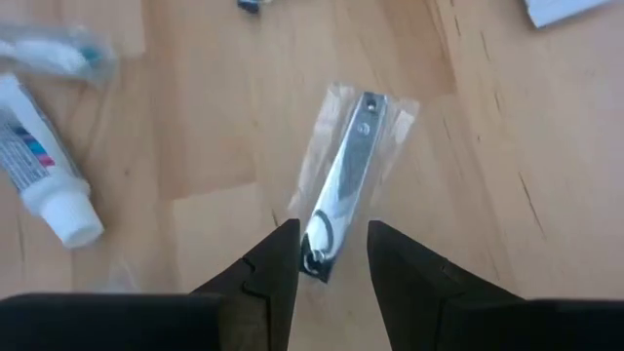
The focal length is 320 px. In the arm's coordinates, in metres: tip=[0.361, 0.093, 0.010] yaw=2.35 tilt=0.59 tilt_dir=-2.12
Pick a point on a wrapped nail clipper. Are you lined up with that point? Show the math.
Wrapped nail clipper: pixel (343, 173)
Going straight down, the gripper lands at: (341, 232)
Gap right in the image ≈ 0.001 m
Gap up in the image ≈ 0.023 m
Image right, in the arm's axes = (cos(yaw), sin(yaw)) = (cos(2.35), sin(2.35)) = (-0.703, 0.711)
Image up, in the arm's axes = (-sin(yaw), cos(yaw)) = (-0.711, -0.703)
Move = gap right × image right + gap up × image up = 0.001 × (-0.703, 0.711) + 0.023 × (-0.711, -0.703) = (-0.017, -0.015) m
New position = tip + move = (0.361, 0.093) + (-0.017, -0.015) = (0.344, 0.078) m
Length of the move = √((-0.017)² + (-0.015)²) = 0.023 m
Lined up (within 0.02 m)? 0.023 ≥ 0.02, so no
